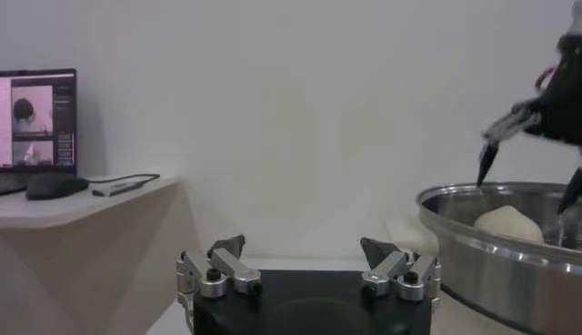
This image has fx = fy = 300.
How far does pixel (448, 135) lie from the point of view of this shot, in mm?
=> Roughly 647 mm
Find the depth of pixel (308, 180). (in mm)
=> Roughly 700 mm
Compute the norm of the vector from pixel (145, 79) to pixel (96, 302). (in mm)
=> Roughly 632 mm
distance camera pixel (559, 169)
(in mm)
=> Roughly 625 mm
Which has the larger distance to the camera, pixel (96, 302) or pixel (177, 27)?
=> Pixel (96, 302)
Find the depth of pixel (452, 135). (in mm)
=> Roughly 647 mm
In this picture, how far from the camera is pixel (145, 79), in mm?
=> Roughly 724 mm
